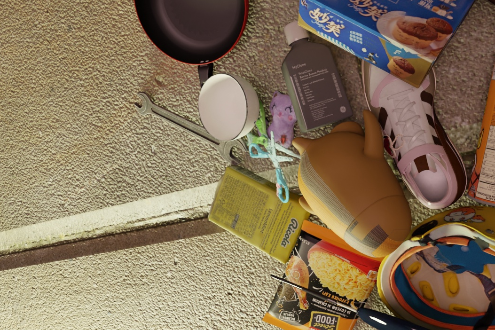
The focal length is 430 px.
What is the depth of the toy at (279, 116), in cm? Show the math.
Opposite edges: (286, 94), (279, 144)
Physical span across the view ~ 8.9 cm
Apparent span = sqrt((286 - 279)**2 + (144 - 94)**2) = 50 px
Distance = focal length * physical span / apparent span = 430 * 8.9 / 50 = 76.5 cm
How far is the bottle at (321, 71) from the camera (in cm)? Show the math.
Opposite edges: (295, 21), (328, 125)
Physical span across the view ~ 17.8 cm
Apparent span = sqrt((328 - 295)**2 + (125 - 21)**2) = 109 px
Distance = focal length * physical span / apparent span = 430 * 17.8 / 109 = 70.2 cm
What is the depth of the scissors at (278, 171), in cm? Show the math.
Opposite edges: (246, 135), (289, 199)
Physical span across the view ~ 13.0 cm
Apparent span = sqrt((289 - 246)**2 + (199 - 135)**2) = 77 px
Distance = focal length * physical span / apparent span = 430 * 13.0 / 77 = 72.6 cm
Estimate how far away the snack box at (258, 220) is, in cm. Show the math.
Opposite edges: (216, 191), (299, 234)
Physical span across the view ~ 17.4 cm
Apparent span = sqrt((299 - 216)**2 + (234 - 191)**2) = 93 px
Distance = focal length * physical span / apparent span = 430 * 17.4 / 93 = 80.5 cm
